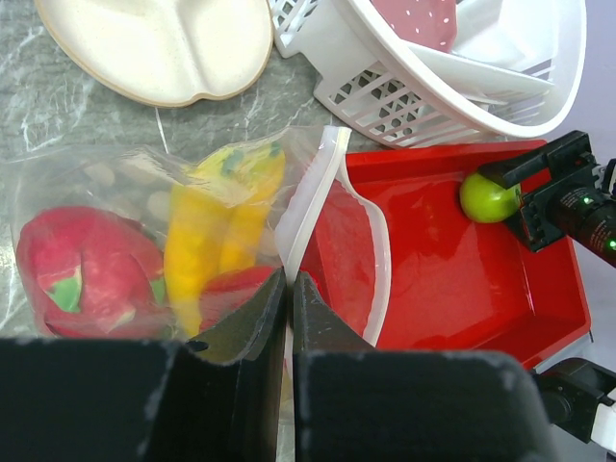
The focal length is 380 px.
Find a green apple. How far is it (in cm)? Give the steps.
Location: (487, 196)
Edges: (480, 223), (493, 183)
Apparent size = √((493 - 480)² + (223 - 183)²) = 42 px
Actual size ≈ 6.0 cm
Depth = focal length × actual size / apparent size = 380 × 6.0 / 42 = 54.3 cm
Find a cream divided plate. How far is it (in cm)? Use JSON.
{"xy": [154, 48], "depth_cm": 35.1}
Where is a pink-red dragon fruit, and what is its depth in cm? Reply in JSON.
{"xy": [82, 274], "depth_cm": 24.6}
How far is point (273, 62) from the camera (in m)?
0.435
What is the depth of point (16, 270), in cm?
29.6
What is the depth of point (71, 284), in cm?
24.4
